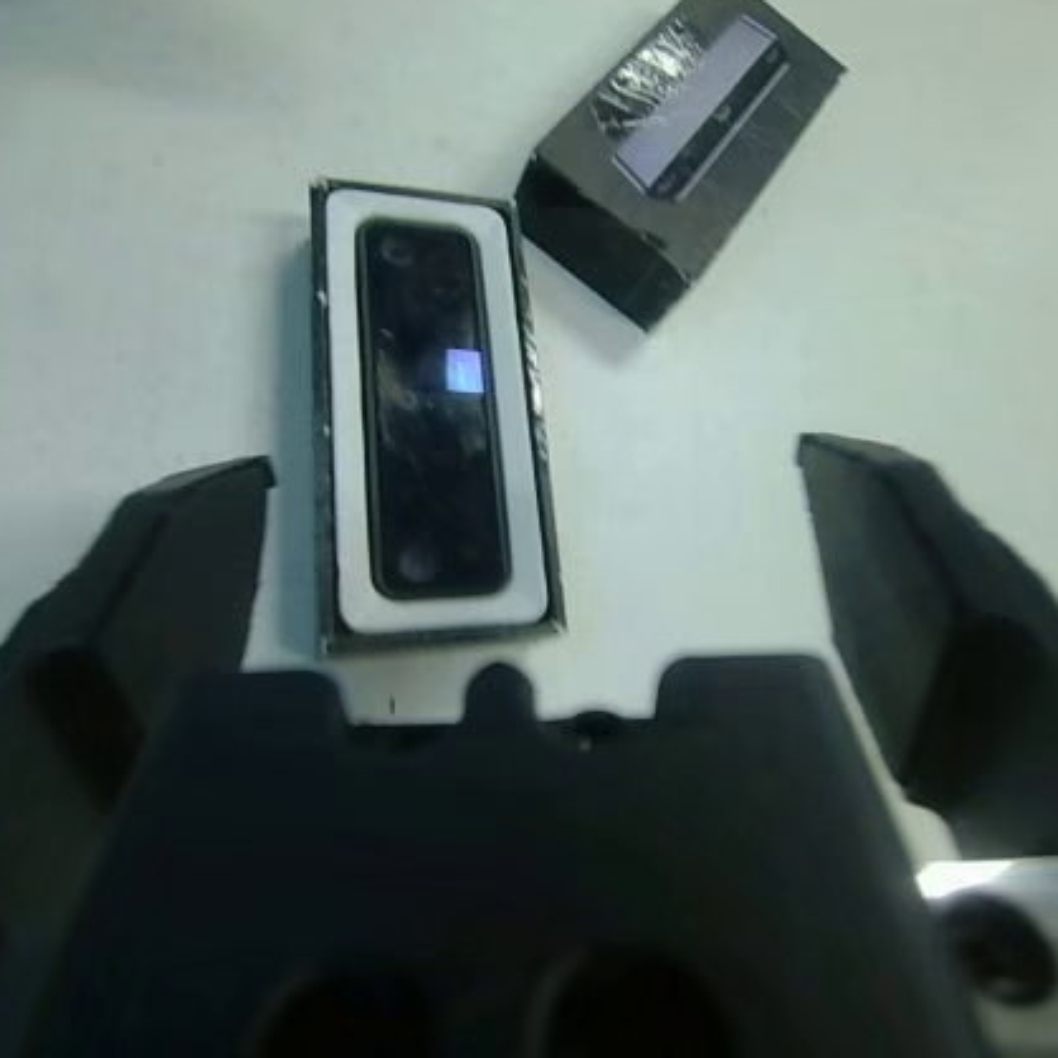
The width of the box is 4.5 cm.
The estimated depth of the box from the camera is 14.4 cm.
